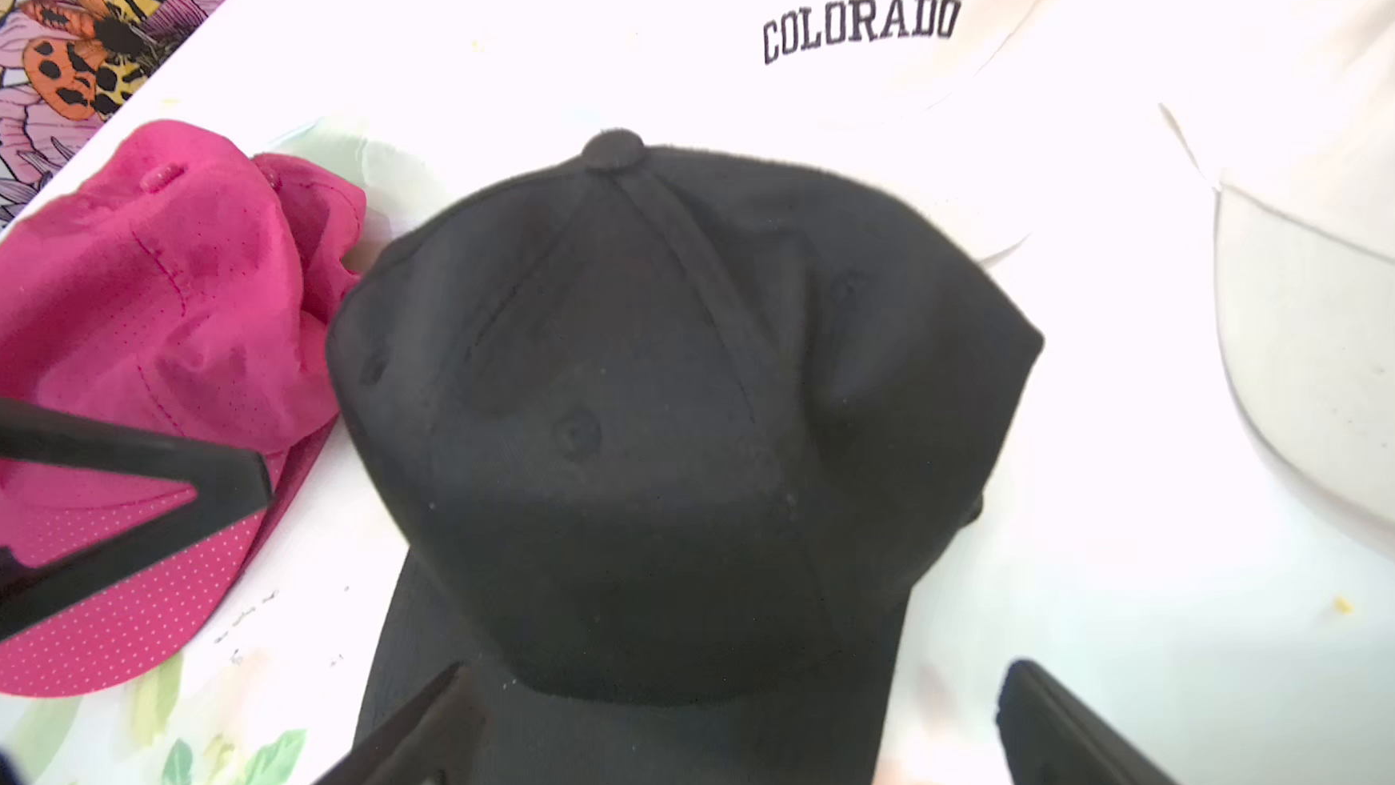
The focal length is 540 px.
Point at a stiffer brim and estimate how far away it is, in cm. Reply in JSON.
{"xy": [652, 770], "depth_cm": 15.8}
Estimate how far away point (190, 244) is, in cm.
21.8
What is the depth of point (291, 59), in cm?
38.8
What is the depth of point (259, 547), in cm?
23.6
